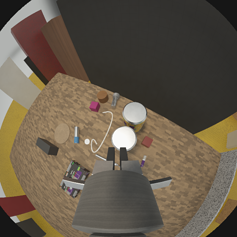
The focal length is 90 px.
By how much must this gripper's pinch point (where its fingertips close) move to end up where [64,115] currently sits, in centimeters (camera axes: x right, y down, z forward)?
(-27.4, -7.4, 26.6)

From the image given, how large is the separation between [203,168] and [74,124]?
64.3 cm

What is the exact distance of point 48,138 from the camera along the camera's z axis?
37.2 centimetres

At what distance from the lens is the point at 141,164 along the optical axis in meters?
0.295

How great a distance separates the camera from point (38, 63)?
91.4 centimetres

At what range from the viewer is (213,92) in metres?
0.288

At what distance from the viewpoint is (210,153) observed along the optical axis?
0.860 feet

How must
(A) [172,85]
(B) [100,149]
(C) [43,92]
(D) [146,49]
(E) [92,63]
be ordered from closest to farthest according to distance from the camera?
(B) [100,149] < (D) [146,49] < (A) [172,85] < (C) [43,92] < (E) [92,63]

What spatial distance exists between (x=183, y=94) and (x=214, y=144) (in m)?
1.300

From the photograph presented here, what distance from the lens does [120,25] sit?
29.1 centimetres

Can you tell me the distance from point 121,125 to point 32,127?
57.5 centimetres

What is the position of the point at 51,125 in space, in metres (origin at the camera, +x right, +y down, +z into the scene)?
(-0.360, 0.035, 0.399)

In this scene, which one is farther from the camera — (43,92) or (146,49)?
(43,92)

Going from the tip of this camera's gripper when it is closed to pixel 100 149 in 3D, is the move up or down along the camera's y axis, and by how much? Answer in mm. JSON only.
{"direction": "down", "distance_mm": 62}

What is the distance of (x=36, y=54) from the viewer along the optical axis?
0.787m

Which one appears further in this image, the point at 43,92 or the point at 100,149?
the point at 43,92

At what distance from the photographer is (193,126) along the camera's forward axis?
24.47 inches

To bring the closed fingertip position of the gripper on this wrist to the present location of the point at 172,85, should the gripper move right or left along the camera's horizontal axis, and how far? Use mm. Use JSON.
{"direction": "right", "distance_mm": 332}

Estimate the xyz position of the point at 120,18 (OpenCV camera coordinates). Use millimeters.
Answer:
(9, -484, 252)

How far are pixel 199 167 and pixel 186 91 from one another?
423 millimetres

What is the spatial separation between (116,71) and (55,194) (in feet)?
2.889

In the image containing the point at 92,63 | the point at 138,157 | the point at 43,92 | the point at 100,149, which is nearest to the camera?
the point at 138,157

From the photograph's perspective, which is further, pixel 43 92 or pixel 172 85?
pixel 43 92

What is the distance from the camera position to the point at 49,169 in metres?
0.309

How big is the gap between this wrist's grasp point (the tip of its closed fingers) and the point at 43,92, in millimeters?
731

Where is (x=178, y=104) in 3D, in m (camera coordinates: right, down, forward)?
(0.434, -0.100, 0.559)

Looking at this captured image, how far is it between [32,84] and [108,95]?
1.666 meters
